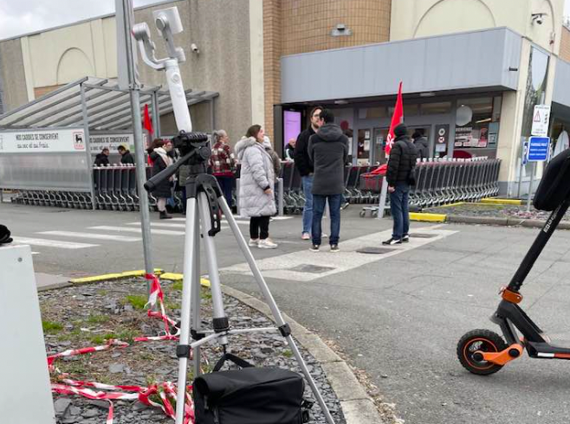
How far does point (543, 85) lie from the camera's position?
1577 centimetres

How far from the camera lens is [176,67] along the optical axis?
2.51 meters

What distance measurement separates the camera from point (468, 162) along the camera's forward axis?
1266cm

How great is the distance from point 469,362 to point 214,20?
17.8 m

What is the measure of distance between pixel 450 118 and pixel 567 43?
10.1 m

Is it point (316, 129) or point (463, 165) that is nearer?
point (316, 129)

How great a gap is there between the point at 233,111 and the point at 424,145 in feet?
29.6

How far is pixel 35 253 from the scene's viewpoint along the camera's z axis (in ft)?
24.7

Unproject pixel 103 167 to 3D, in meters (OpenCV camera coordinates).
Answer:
(-5.60, -1.38, 14.20)

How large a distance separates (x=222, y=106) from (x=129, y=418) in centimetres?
1721

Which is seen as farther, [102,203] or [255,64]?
[255,64]

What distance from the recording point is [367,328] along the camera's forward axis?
4.10 meters

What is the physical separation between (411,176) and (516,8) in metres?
11.1

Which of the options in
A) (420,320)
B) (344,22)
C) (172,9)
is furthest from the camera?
(344,22)

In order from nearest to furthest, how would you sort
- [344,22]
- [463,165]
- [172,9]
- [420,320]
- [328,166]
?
1. [172,9]
2. [420,320]
3. [328,166]
4. [463,165]
5. [344,22]

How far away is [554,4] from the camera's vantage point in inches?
686

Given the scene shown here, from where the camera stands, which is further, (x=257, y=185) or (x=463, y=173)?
(x=463, y=173)

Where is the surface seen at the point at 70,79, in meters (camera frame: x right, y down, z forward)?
(-10.89, -6.75, 23.38)

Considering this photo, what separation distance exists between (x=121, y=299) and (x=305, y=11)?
48.8ft

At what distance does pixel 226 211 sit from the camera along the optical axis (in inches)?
92.9

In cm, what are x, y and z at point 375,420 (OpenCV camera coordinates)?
(51, 119, 261)

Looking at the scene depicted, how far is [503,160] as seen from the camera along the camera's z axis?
48.3 feet

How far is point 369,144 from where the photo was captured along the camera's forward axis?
58.7 ft
